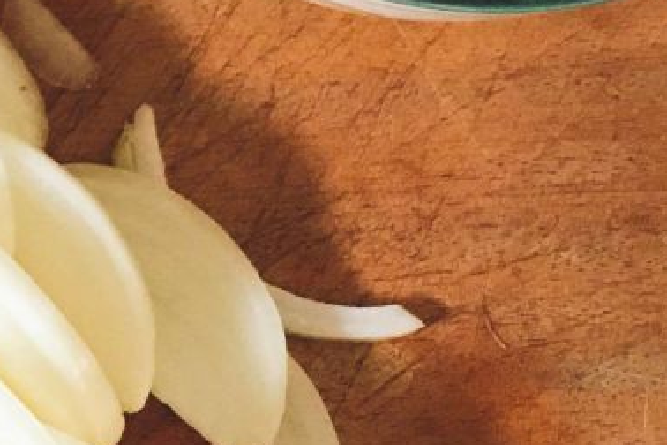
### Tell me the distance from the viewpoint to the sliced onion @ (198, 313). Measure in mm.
311 mm

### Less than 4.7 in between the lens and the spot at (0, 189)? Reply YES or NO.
NO

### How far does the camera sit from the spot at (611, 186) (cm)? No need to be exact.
33 cm

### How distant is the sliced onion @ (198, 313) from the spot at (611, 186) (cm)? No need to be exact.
6 cm

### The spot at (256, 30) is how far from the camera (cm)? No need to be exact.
32 cm

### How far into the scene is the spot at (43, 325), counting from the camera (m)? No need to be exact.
0.30 m

